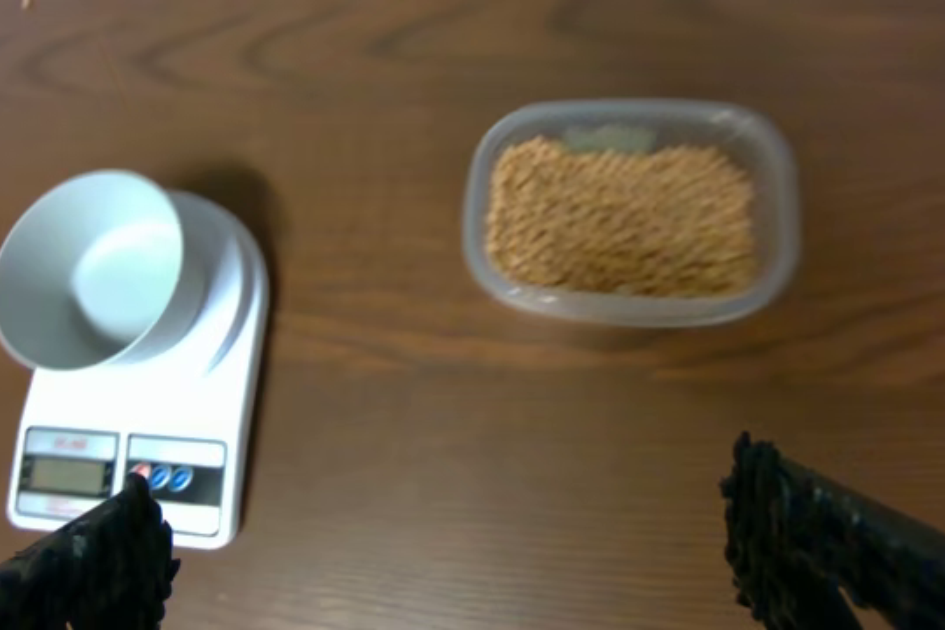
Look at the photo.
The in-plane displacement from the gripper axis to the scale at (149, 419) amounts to 173 mm to the left and 134 mm down.
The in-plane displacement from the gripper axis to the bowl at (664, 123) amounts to 126 mm to the right and 37 mm up.
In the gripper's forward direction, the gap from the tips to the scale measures 217 mm.
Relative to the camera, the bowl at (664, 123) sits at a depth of 305 mm.
